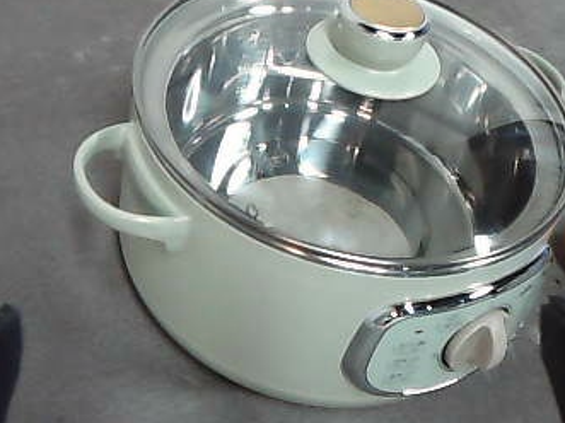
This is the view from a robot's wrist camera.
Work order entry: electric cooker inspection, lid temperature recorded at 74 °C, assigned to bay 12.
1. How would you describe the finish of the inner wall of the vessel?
The inner wall has a smooth, shiny, metallic finish with bright reflections.
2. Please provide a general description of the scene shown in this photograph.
A pale green electric cooking pot with a transparent lid stands on a grey surface. It has loop-shaped side handles, a shiny metallic interior and a front control panel with a rotary knob. Dark objects are partly visible at the lower left and right edges of the image.
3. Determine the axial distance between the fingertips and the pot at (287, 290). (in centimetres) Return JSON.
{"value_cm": 19}
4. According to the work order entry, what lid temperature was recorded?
74 °C
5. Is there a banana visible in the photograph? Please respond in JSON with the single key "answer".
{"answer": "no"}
